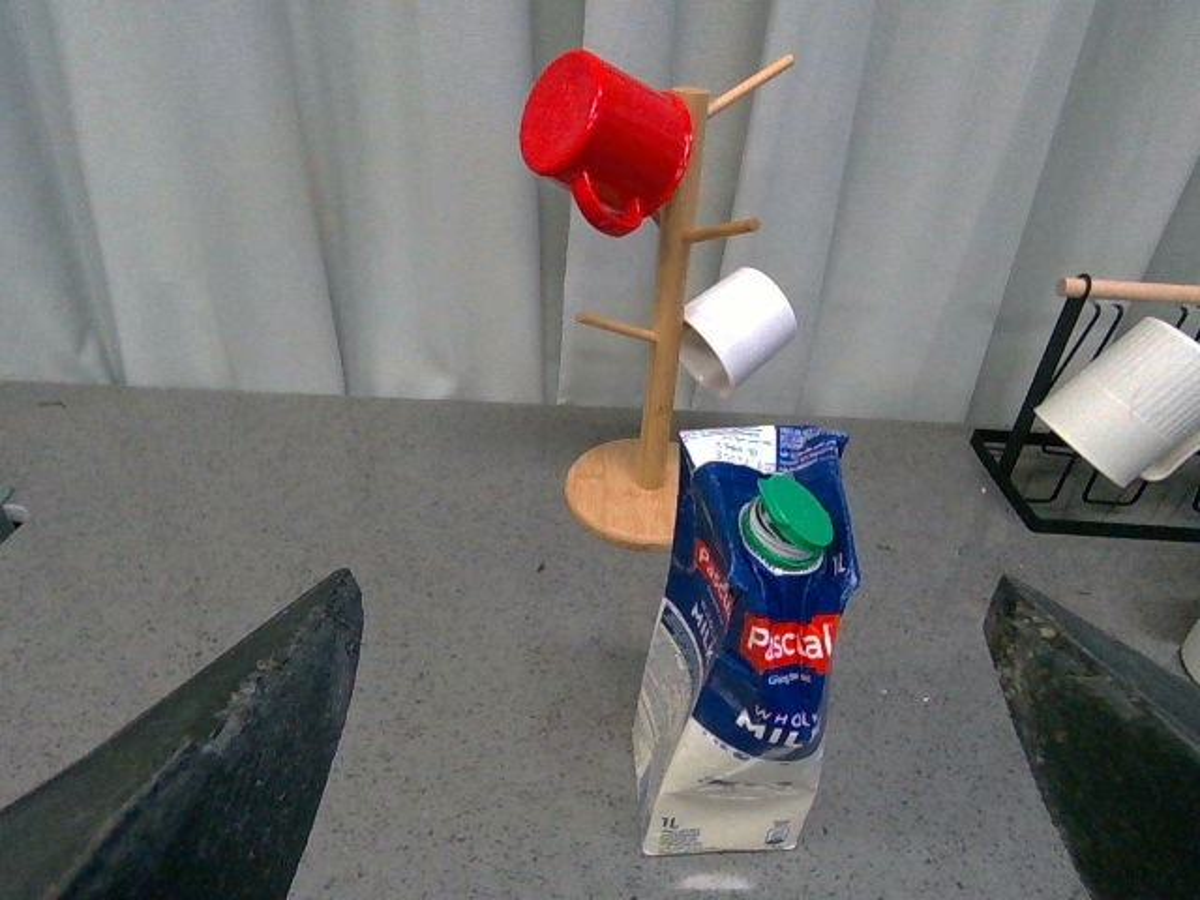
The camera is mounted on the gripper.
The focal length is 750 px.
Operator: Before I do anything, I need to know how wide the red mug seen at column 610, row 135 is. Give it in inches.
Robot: 3.6 inches
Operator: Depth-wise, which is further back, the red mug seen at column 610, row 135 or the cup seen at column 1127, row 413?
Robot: The cup
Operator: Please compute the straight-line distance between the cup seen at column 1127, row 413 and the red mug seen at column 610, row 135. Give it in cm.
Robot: 40.0 centimeters
